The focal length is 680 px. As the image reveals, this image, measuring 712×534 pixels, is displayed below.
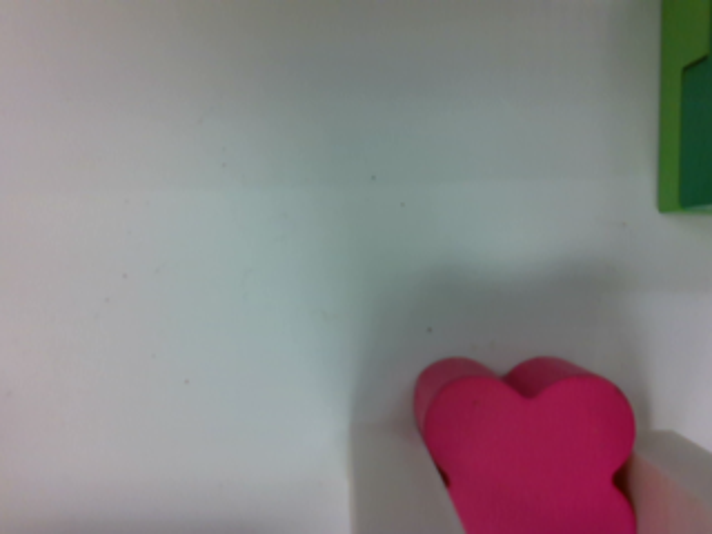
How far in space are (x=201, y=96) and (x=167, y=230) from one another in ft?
0.099

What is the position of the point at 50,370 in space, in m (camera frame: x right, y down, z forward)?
(-0.067, 0.023, 0.150)

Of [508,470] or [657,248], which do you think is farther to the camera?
[657,248]

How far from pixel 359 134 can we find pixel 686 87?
69mm

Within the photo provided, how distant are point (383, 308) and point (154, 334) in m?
0.051

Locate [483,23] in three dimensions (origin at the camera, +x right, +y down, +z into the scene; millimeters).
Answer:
(28, -54, 153)

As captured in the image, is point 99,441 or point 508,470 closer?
point 508,470

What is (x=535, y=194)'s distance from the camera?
0.154 meters

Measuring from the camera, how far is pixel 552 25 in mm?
153

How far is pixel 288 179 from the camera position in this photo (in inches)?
5.96

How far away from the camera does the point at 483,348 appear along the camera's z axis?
0.506 feet

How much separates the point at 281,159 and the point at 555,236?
2.51 inches

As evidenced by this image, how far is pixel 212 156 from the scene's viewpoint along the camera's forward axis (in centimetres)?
15.0

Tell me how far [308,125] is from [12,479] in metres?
0.101

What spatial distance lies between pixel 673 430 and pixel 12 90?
6.48 inches

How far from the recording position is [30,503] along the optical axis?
15.0 cm

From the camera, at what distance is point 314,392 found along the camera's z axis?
15.3 cm

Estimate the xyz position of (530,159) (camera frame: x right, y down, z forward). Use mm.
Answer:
(39, -24, 154)

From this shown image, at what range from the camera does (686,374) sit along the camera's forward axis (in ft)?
0.514

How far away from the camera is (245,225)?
151 millimetres
